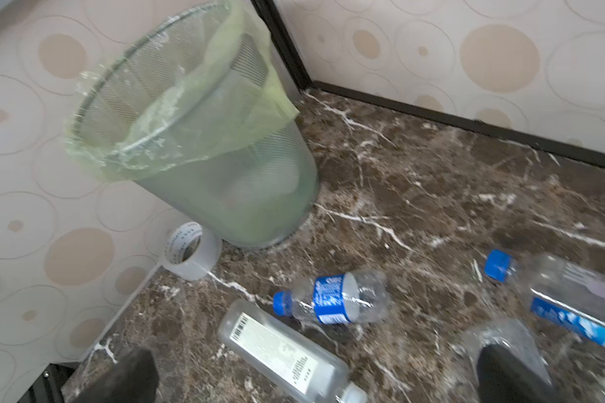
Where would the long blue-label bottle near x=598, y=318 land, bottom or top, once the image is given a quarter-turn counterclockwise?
Top.
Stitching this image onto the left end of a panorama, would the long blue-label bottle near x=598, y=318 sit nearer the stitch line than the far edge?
Yes.
